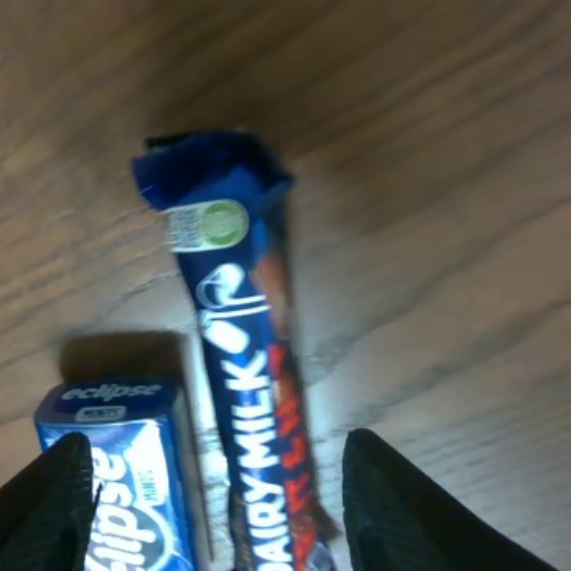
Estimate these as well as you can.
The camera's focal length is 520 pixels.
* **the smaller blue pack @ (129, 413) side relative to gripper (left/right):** Left
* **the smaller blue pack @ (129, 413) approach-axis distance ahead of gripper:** 4 centimeters
